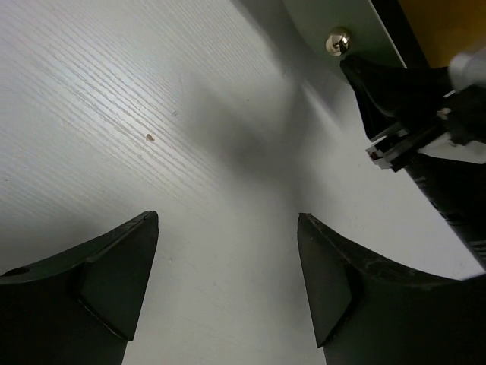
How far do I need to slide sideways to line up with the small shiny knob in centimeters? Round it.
9 cm right.
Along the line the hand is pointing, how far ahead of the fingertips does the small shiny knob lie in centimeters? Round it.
About 18 cm.
